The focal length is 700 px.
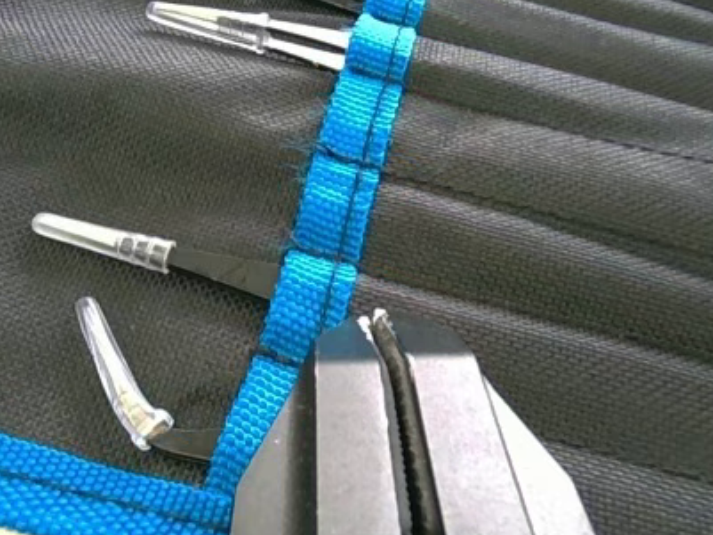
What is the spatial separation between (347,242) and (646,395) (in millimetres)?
54

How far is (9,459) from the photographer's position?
0.092 metres

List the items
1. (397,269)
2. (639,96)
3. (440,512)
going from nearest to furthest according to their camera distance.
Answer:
(440,512) → (397,269) → (639,96)

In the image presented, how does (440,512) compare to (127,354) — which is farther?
(127,354)

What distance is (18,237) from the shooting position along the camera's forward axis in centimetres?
11.2

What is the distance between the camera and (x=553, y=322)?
118 millimetres

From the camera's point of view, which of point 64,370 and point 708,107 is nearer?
point 64,370

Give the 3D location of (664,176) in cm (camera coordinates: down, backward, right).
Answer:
(-1.6, -13.0, 5.6)

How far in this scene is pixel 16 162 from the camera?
0.119 m

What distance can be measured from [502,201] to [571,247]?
0.57 inches

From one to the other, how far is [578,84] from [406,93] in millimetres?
36

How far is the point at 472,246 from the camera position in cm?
11.9

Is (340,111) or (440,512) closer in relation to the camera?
(440,512)

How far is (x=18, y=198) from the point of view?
0.379 ft

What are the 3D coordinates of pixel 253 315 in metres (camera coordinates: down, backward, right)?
(0.008, -0.112, -0.017)

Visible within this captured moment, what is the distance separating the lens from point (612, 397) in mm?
112

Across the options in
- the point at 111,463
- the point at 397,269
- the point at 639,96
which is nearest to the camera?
the point at 111,463

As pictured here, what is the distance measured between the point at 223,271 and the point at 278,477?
5.2 cm

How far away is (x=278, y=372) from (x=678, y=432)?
6.3 centimetres

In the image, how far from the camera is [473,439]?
0.066m

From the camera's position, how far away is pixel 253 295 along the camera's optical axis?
0.368ft

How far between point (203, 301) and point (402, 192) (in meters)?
0.039

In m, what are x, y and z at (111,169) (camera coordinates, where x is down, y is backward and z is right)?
(-0.017, -0.120, -0.043)
